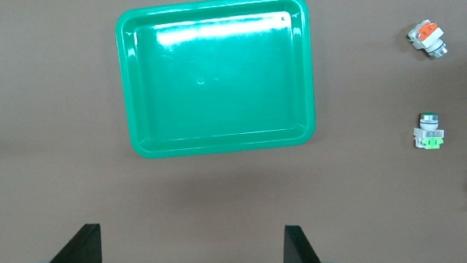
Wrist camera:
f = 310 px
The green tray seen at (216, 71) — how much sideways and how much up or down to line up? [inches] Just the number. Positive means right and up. 0.6, 4.1
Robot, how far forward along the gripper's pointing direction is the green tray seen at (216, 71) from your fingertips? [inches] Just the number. 16.3
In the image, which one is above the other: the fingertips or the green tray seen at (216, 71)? the green tray seen at (216, 71)
